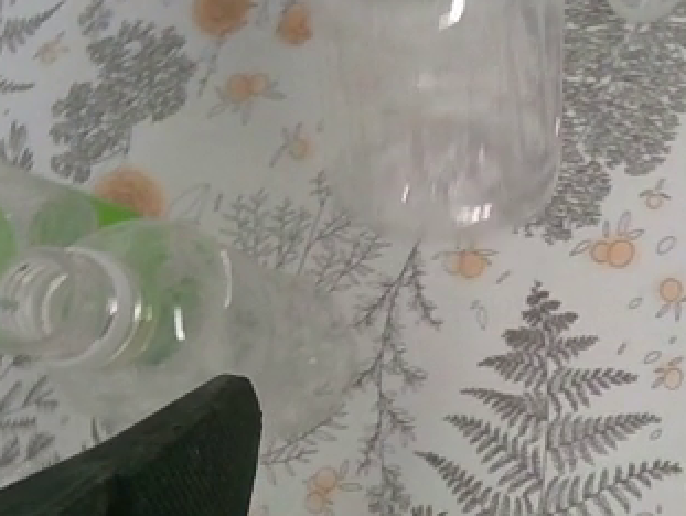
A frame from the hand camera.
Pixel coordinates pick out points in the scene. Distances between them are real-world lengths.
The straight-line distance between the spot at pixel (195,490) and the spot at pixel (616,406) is 0.235 m.
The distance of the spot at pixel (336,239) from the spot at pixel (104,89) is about 0.139 m.
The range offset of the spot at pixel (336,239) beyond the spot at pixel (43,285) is 0.141 m.
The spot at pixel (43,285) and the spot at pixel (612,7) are 0.246 m apart.
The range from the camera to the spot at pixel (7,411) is 0.412 m.
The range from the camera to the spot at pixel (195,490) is 0.122 m.
